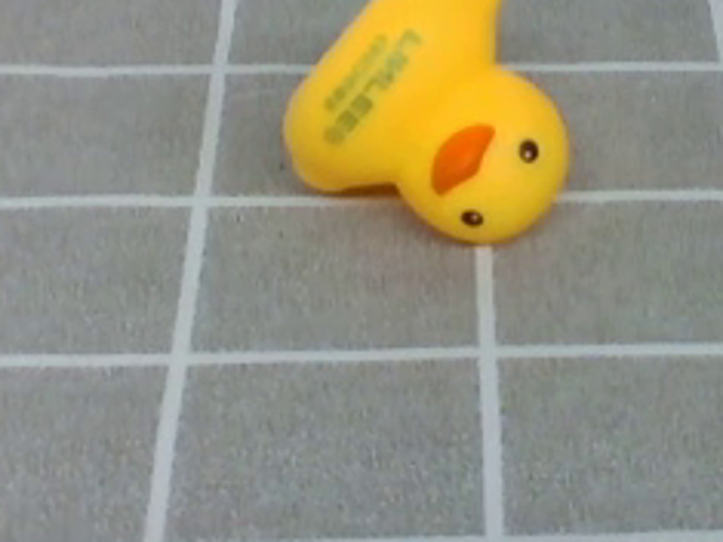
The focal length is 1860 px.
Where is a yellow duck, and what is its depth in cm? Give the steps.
Location: (410, 106)
Edges: (344, 30), (552, 203)
Apparent size = √((552 − 344)² + (203 − 30)²) = 271 px
Physical size ≈ 4.5 cm
Depth = focal length × physical size / apparent size = 1860 × 4.5 / 271 = 30.9 cm
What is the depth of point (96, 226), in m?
0.323
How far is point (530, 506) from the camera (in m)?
0.276
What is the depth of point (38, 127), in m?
0.343
